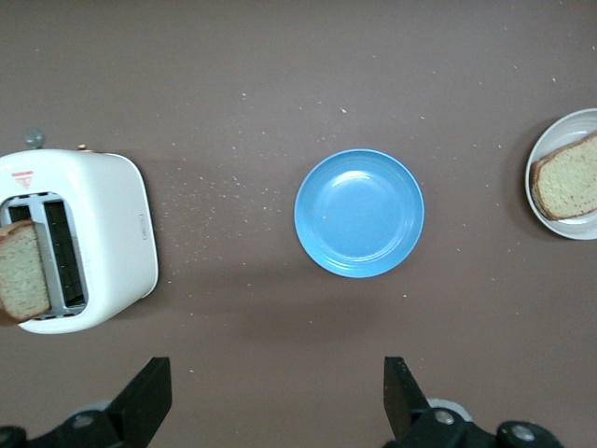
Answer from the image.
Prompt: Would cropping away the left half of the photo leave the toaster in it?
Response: no

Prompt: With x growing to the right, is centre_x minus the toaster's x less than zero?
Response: no

